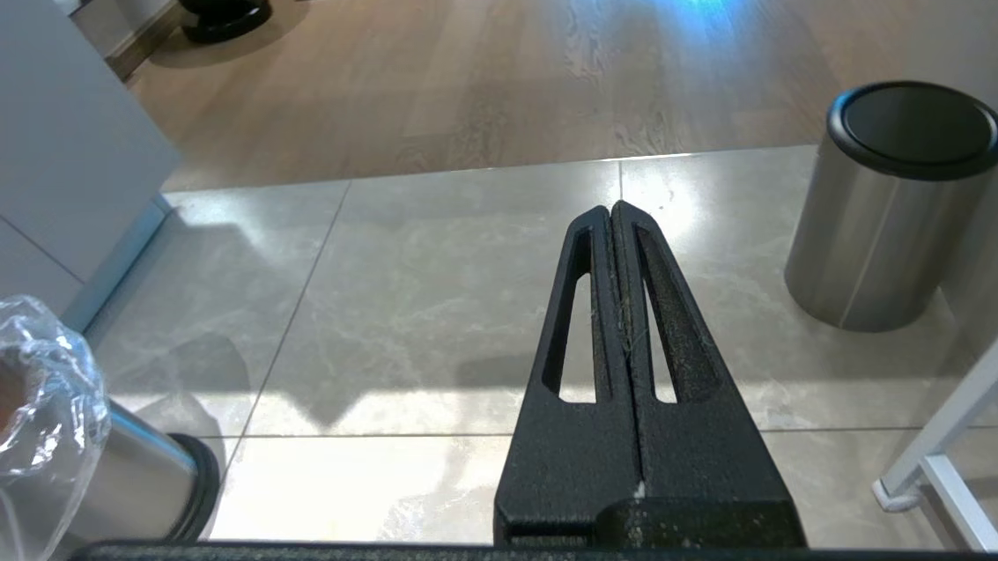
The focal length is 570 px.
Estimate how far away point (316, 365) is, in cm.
91.1
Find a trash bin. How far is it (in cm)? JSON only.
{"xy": [913, 143], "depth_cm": 68.0}
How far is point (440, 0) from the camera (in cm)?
171.9
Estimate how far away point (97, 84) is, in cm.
97.6
